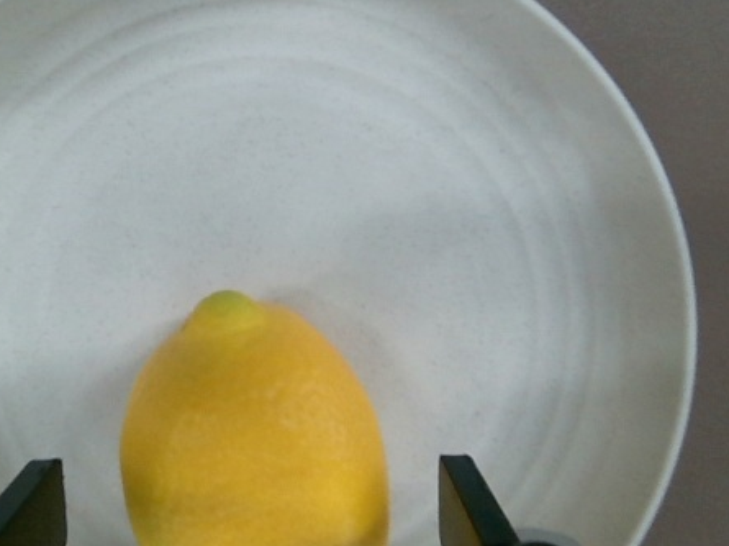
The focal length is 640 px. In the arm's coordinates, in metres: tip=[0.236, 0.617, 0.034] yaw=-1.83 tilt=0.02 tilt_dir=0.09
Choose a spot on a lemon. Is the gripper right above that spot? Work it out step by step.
Lemon: at (251, 451)
Spot straight below the gripper: (252, 468)
Gap right in the image ≈ 0.001 m
Gap up in the image ≈ 0.012 m
Image right, in the arm's axes = (cos(yaw), sin(yaw)) = (cos(-1.83), sin(-1.83)) = (-0.256, -0.967)
Image up, in the arm's axes = (-sin(yaw), cos(yaw)) = (0.967, -0.256)
Move = gap right × image right + gap up × image up = 0.001 × (-0.256, -0.967) + 0.012 × (0.967, -0.256) = (0.011, -0.004) m
New position = tip + move = (0.236, 0.617) + (0.011, -0.004) = (0.247, 0.613) m
Distance to move = √(0.011² + (-0.004)²) = 0.012 m
Lined up (within 0.02 m)? 0.012 < 0.02, so yes
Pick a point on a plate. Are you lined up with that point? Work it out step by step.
Plate: at (295, 107)
Spot straight below the gripper: (252, 468)
Gap right in the image ≈ 0.012 m
Gap up in the image ≈ 0.094 m
Image right, in the arm's axes = (cos(yaw), sin(yaw)) = (cos(-1.83), sin(-1.83)) = (-0.256, -0.967)
Image up, in the arm's axes = (-sin(yaw), cos(yaw)) = (0.967, -0.256)
Move = gap right × image right + gap up × image up = 0.012 × (-0.256, -0.967) + 0.094 × (0.967, -0.256) = (0.088, -0.036) m
New position = tip + move = (0.236, 0.617) + (0.088, -0.036) = (0.324, 0.581) m
Distance to move = √(0.088² + (-0.036)²) = 0.095 m
Lined up (within 0.02 m)? 0.095 ≥ 0.02, so no
